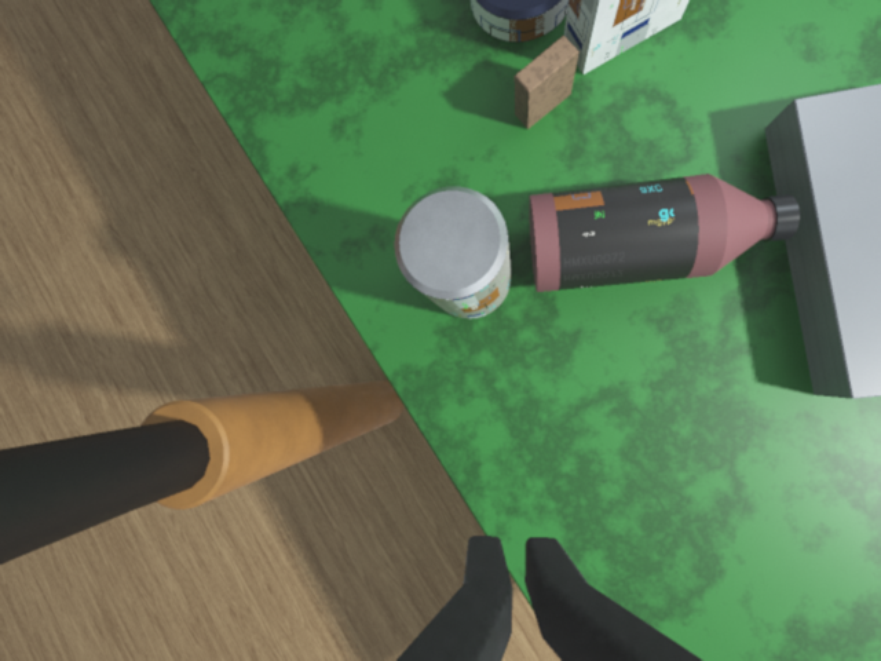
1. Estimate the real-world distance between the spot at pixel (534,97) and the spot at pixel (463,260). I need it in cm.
16.4 centimetres.
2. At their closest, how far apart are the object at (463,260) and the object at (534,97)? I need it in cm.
9.8 centimetres.
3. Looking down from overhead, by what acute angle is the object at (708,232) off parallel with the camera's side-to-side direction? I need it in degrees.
4 deg.
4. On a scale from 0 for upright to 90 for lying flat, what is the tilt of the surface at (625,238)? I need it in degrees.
72 deg.
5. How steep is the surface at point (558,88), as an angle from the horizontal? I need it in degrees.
90 deg.
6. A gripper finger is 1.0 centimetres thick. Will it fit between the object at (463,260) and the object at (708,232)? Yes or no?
Yes.
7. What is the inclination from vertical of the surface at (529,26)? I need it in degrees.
0 deg.
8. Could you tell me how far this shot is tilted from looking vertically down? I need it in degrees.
10 deg.
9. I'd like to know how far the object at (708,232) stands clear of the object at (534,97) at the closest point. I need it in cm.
6.9 centimetres.
